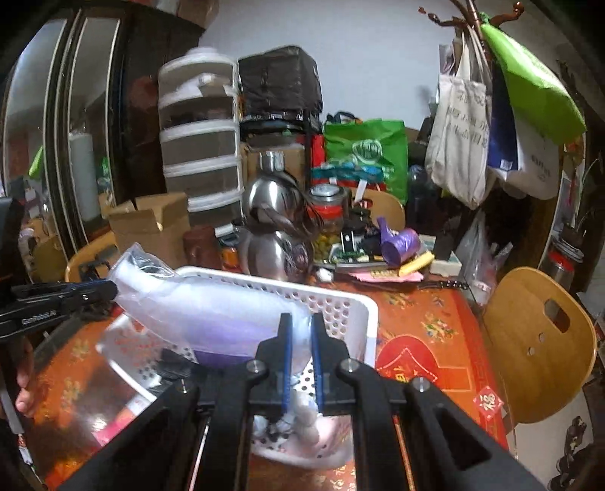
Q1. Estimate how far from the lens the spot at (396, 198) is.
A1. 87.2 centimetres.

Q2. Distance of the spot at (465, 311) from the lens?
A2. 40.2 centimetres.

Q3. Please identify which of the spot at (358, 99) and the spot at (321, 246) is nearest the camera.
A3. The spot at (321, 246).

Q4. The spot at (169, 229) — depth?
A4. 47.3 centimetres.

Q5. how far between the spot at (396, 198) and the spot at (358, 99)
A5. 67.3 centimetres.

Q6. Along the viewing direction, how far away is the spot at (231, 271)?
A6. 56.6 centimetres.

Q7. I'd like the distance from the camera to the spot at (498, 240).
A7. 56.4 centimetres.

